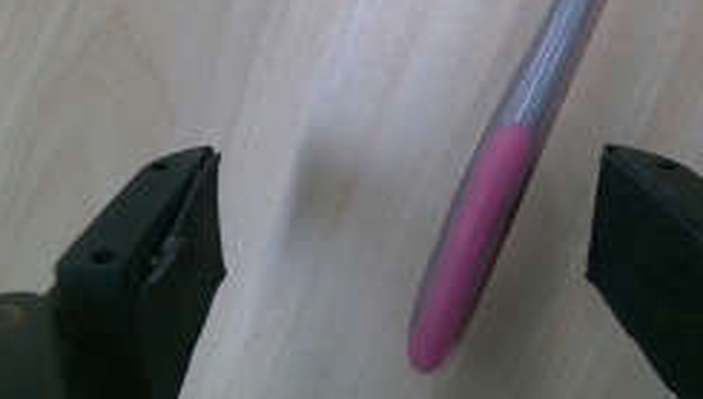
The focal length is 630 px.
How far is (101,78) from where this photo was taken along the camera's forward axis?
5.55 inches

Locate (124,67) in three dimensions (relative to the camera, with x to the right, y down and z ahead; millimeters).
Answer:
(-52, -30, 139)

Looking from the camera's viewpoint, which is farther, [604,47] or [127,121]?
[127,121]

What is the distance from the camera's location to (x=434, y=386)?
0.441 feet

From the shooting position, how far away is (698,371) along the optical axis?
0.245ft

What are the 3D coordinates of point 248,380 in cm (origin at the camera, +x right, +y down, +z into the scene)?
(-2.3, 4.0, 14.3)

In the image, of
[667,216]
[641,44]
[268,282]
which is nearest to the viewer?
[667,216]

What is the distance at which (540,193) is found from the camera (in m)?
0.12

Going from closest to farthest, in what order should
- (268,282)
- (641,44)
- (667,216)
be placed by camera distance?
(667,216), (641,44), (268,282)

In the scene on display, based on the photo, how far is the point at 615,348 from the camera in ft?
0.41

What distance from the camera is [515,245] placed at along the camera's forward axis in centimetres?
12.7

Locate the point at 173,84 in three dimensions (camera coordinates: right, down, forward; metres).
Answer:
(-0.040, -0.026, 0.137)

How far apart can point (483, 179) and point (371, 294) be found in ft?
0.12

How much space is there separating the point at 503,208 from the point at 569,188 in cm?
1.8

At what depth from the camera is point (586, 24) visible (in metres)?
0.11

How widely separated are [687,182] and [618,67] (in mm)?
43

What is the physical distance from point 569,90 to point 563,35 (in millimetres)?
13

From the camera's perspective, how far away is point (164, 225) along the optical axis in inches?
3.12

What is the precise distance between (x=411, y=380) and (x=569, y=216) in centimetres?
4.8

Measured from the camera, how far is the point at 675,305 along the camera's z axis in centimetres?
7.8

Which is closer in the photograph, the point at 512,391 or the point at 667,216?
the point at 667,216

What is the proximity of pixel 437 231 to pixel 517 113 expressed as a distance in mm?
31
